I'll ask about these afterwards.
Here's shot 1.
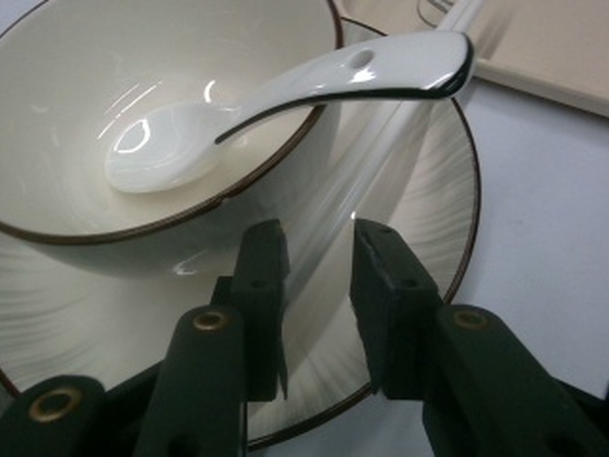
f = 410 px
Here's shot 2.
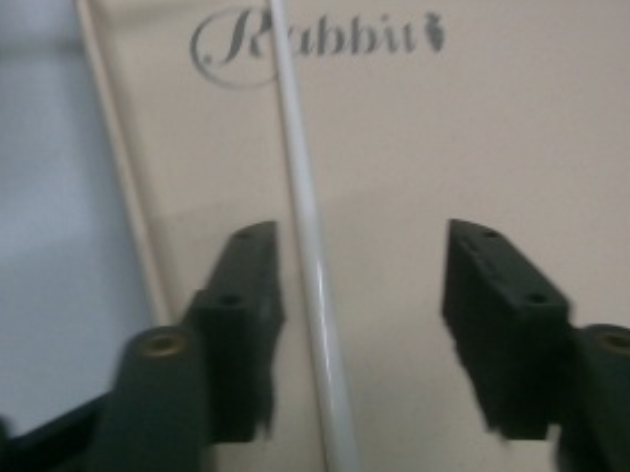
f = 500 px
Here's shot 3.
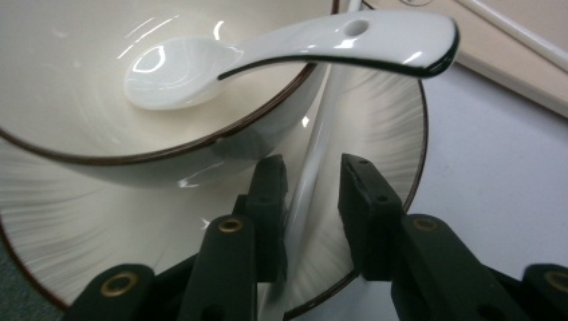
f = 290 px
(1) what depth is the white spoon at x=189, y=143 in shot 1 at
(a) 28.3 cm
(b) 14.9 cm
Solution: (b)
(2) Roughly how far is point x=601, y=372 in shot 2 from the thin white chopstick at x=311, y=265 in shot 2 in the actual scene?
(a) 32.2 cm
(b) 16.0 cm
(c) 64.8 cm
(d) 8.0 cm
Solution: (d)
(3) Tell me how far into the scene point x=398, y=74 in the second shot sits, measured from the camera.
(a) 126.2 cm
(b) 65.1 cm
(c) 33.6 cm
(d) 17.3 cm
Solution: (d)
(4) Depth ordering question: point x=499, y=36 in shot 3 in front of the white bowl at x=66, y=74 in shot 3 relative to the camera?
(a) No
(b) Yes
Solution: (a)
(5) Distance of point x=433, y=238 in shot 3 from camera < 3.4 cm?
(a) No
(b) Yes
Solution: (a)
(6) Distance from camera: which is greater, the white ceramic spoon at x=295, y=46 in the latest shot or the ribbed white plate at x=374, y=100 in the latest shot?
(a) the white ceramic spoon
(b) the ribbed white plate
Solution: (b)
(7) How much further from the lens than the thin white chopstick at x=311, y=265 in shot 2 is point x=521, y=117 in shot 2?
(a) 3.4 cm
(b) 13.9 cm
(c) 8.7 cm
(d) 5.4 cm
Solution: (d)
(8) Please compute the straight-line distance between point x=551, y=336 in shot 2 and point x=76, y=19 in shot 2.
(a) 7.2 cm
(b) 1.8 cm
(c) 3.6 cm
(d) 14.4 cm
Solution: (d)
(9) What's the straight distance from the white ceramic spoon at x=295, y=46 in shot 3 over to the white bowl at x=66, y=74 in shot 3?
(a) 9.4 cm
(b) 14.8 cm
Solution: (a)
